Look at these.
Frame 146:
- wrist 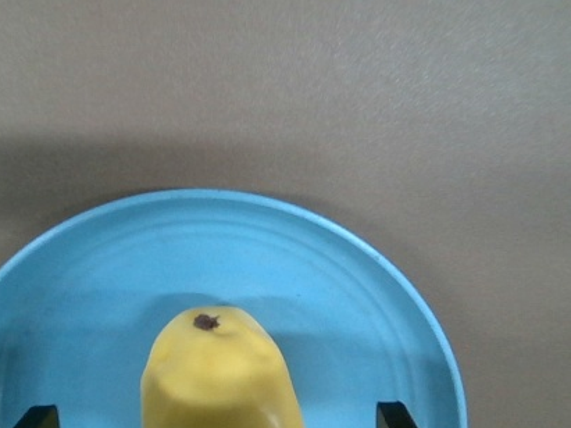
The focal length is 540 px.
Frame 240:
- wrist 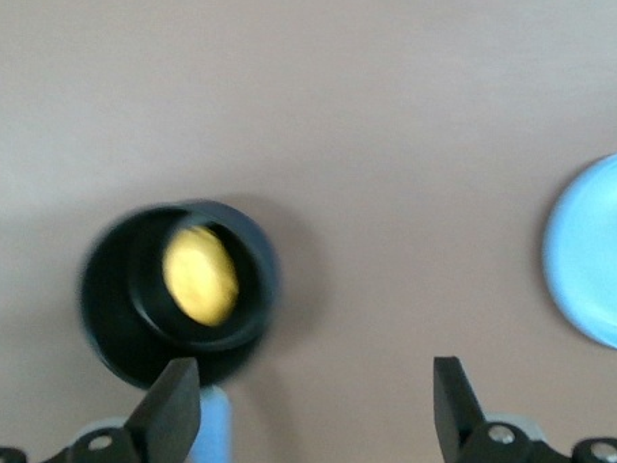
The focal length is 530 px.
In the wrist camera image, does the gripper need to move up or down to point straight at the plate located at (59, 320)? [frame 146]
up
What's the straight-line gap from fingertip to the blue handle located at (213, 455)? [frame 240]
about 44.4 centimeters
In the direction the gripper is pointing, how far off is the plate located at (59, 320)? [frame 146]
about 3.9 centimeters
